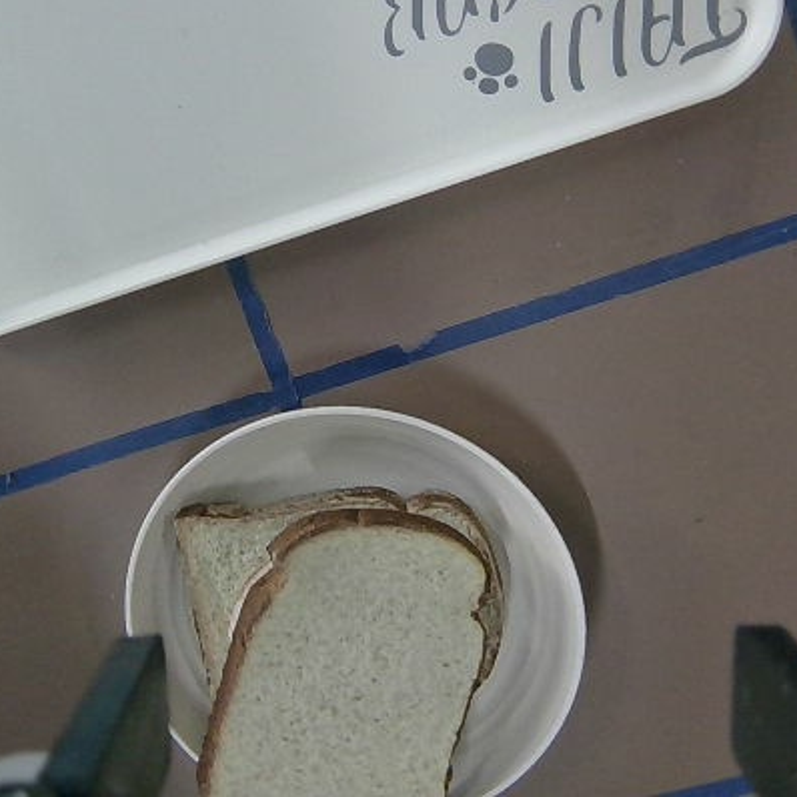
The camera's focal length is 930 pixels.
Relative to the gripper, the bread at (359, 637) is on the left.
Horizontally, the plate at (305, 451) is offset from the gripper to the left.
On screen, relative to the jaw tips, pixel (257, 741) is lower.
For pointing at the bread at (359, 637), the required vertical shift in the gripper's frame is down.
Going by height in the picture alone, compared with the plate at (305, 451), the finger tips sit lower.
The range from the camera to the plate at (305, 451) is 40.4 centimeters.
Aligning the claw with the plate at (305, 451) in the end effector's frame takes 4.3 centimeters left and 2.8 centimeters down.
